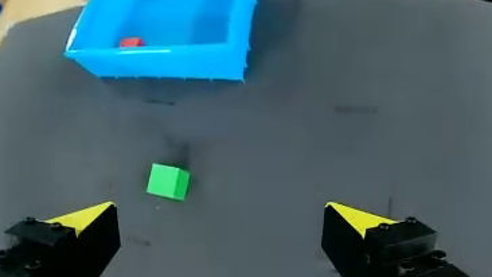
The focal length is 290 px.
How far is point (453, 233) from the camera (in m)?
0.193
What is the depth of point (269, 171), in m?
0.268
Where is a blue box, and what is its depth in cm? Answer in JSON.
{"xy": [161, 63], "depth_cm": 30.0}
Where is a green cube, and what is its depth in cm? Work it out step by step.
Location: (170, 182)
Edges: (148, 177), (189, 186)
Span in pixels = sqrt((189 - 148)^2 + (186 - 177)^2) = 42 px
True span ≈ 4.1 cm
Distance from the camera = focal length * true span / span in pixels = 290 * 4.1 / 42 = 28.3 cm
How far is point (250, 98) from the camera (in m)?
0.302
